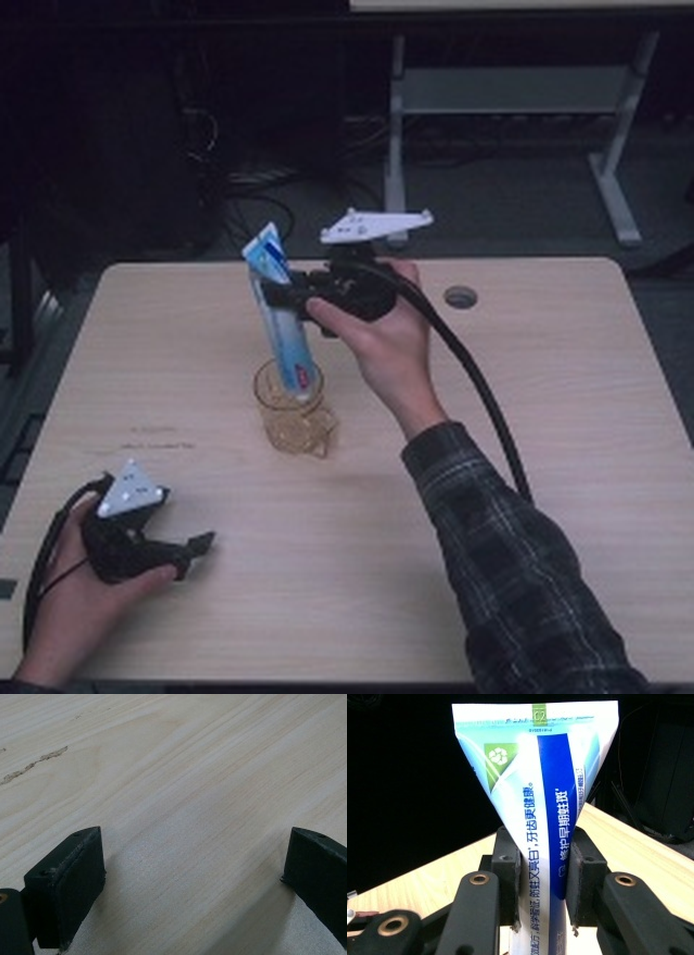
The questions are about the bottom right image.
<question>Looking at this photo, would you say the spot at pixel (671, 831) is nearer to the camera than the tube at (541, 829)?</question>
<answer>no</answer>
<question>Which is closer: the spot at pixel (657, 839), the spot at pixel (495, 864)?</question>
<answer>That would be the spot at pixel (495, 864).</answer>
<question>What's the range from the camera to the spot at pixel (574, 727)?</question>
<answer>It's 0.084m away.</answer>
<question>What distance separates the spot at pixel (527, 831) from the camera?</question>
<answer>It's roughly 0.082m from the lens.</answer>
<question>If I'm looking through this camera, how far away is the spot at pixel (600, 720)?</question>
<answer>About 0.085m from the camera.</answer>
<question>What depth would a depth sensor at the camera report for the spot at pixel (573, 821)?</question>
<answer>Its depth is about 0.083m.</answer>
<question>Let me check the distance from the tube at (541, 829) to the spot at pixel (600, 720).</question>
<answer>It comes to 0.044m.</answer>
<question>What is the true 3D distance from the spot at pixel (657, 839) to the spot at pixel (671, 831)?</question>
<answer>0.077m or so.</answer>
